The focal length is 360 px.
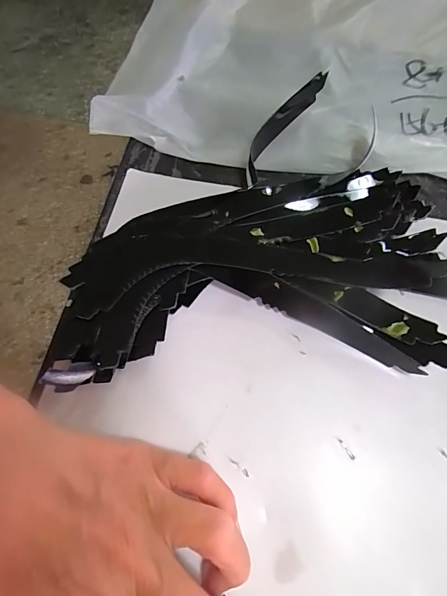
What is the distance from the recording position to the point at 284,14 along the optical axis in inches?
12.44

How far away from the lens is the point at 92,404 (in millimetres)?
203

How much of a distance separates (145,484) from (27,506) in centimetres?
4.7

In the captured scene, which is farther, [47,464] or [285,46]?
[285,46]

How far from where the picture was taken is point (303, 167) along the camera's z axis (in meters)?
0.27

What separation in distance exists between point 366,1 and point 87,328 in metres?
0.37

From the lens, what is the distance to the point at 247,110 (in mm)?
285

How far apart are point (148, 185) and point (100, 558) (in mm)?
220

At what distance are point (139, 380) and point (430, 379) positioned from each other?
6.63 inches

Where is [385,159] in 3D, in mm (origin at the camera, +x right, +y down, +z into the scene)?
(114, -98, 255)

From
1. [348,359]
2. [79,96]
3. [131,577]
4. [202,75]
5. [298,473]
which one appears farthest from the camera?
[79,96]

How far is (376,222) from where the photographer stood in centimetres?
23.8

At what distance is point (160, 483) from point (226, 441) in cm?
4.4

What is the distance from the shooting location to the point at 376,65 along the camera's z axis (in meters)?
0.31

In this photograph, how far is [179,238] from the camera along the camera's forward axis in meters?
0.23

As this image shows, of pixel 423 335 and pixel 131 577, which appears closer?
pixel 131 577

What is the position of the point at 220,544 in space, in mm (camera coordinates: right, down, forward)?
(-1, 99, 146)

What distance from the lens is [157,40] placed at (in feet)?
0.98

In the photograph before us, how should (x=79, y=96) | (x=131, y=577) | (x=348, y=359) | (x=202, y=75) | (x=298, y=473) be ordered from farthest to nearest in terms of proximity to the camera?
(x=79, y=96) → (x=202, y=75) → (x=348, y=359) → (x=298, y=473) → (x=131, y=577)

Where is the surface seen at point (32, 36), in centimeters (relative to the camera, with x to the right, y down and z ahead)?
(-92.0, -125.6, 173.5)

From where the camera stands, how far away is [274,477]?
0.19 m

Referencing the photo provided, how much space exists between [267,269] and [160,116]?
15.0 cm
